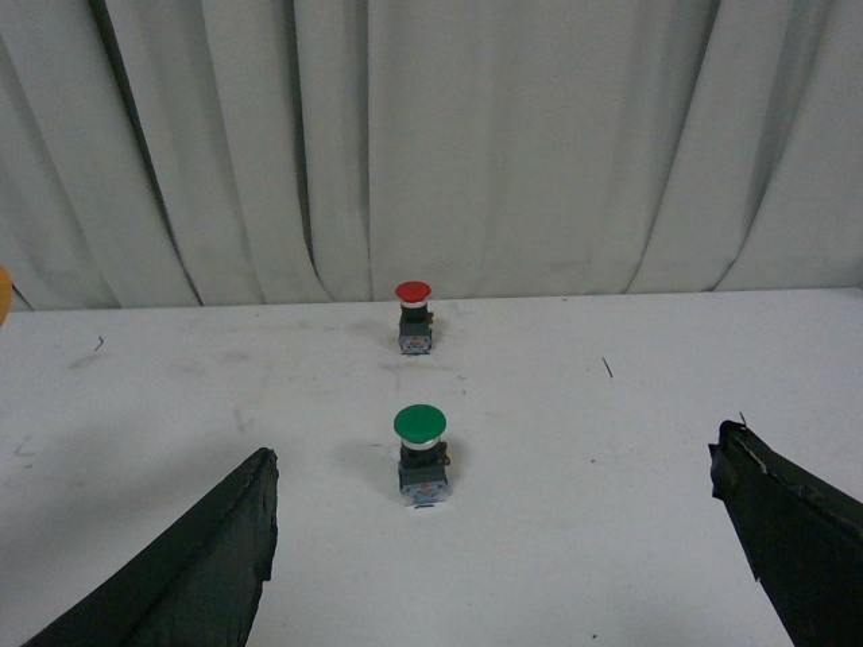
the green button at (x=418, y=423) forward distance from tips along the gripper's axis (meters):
0.231
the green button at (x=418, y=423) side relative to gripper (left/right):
left
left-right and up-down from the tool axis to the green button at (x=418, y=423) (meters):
left: 0.019, down: 0.187
